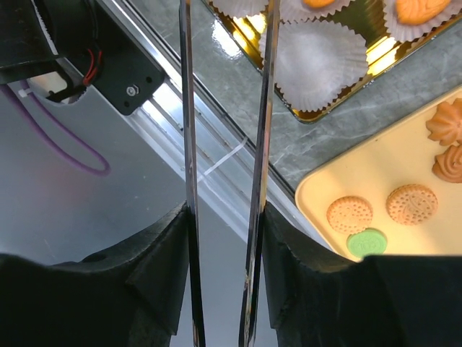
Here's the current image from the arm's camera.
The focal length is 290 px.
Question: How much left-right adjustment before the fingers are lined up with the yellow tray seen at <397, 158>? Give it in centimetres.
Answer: Right by 16.7 centimetres

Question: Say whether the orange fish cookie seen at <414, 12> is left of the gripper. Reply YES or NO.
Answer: NO

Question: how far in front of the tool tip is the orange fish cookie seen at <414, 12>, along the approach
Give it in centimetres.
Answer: 14.5 centimetres

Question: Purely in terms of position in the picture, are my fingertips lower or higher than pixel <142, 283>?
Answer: Higher

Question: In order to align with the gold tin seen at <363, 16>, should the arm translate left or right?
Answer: Right

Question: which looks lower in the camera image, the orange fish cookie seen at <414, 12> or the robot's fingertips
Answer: The robot's fingertips

